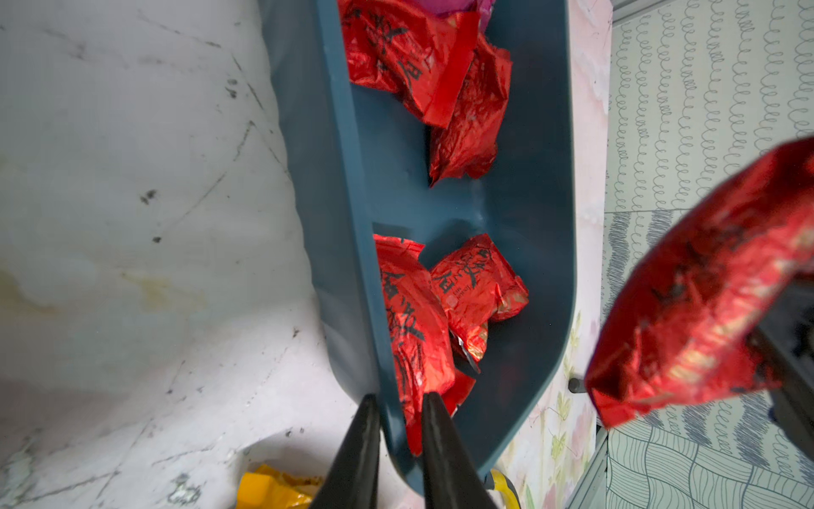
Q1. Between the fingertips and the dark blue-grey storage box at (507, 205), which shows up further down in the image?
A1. In the image, the fingertips appear further down.

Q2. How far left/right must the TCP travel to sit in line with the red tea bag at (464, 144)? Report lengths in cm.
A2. I'd say 3.8 cm to the right.

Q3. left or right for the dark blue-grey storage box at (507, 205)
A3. My answer: right.

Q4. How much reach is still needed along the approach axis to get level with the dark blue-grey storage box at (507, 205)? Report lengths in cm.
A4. 14.2 cm along the approach axis.

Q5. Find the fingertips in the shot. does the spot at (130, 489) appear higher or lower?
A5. The spot at (130, 489) is lower in the shot.

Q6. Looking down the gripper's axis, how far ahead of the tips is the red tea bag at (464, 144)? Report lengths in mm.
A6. 119 mm more.

